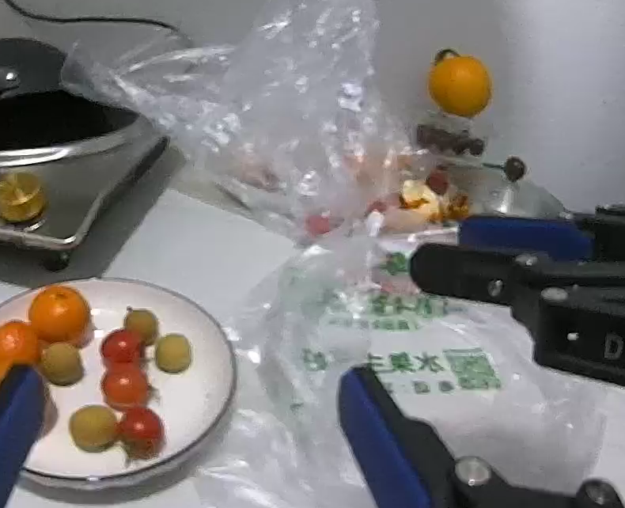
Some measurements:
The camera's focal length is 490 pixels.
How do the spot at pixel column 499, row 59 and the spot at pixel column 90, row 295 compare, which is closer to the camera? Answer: the spot at pixel column 90, row 295
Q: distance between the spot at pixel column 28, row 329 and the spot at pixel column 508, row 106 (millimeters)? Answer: 817 millimeters
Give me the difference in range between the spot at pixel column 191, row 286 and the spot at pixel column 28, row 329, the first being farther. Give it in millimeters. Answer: 147 millimeters
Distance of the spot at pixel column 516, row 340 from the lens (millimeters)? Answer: 410 millimeters
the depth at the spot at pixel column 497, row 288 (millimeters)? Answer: 149 millimeters
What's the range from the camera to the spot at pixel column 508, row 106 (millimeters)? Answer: 796 millimeters
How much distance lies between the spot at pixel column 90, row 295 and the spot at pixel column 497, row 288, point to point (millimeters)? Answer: 286 millimeters
